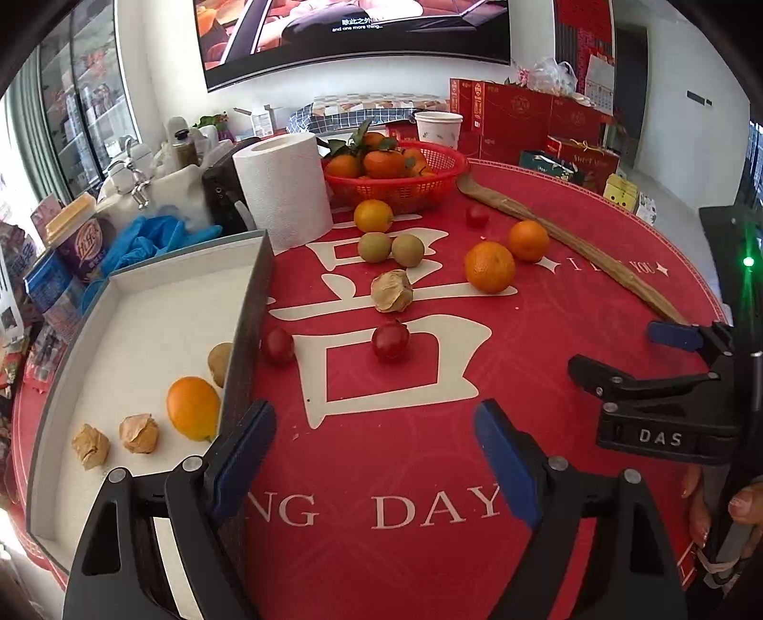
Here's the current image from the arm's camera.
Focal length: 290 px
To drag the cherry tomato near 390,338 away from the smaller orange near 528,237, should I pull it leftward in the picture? Yes
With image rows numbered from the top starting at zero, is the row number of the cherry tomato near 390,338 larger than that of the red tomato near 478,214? Yes
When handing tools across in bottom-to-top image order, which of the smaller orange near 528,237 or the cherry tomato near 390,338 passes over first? The cherry tomato
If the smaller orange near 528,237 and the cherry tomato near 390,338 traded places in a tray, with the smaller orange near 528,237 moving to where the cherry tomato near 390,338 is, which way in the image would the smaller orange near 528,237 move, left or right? Left
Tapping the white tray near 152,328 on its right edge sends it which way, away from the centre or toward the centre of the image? Away from the centre
